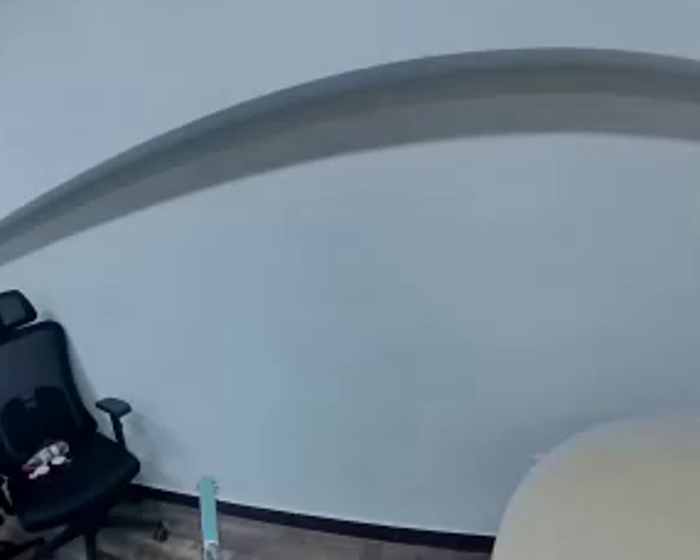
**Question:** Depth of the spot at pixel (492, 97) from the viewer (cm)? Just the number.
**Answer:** 96.4

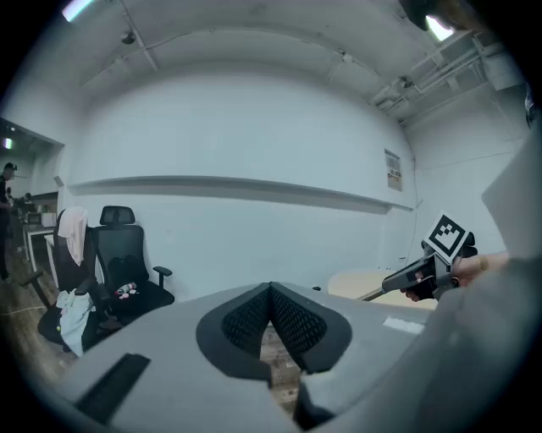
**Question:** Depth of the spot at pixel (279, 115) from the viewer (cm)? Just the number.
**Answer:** 104.6

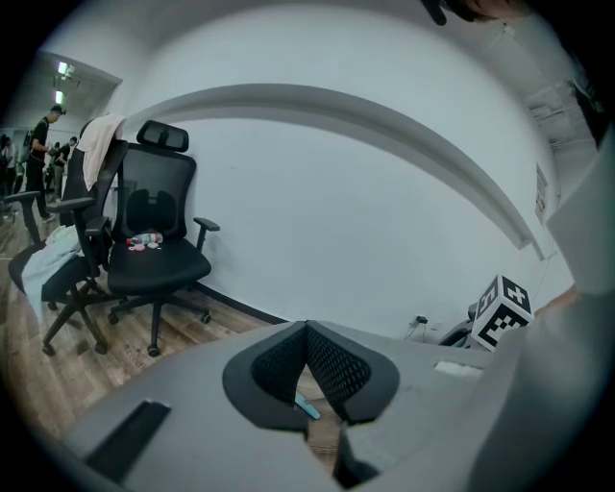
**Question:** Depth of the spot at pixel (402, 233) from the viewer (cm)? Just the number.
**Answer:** 75.9

